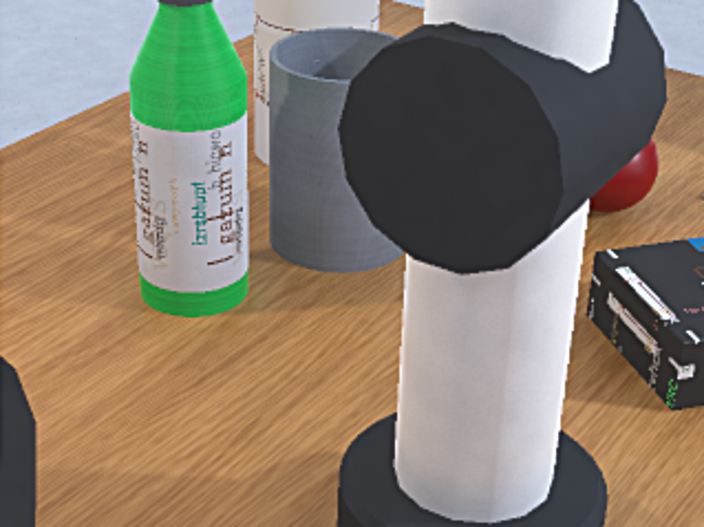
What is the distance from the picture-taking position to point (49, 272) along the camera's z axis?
764 mm

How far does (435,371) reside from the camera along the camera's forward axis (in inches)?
20.27

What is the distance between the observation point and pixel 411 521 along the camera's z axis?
0.540 metres

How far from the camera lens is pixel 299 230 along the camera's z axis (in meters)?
0.768

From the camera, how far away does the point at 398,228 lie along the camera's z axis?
480mm

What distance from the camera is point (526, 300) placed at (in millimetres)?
494

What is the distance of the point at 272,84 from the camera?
0.748 meters

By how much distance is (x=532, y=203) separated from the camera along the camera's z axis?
1.468 ft

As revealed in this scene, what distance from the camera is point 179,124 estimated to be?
26.59 inches
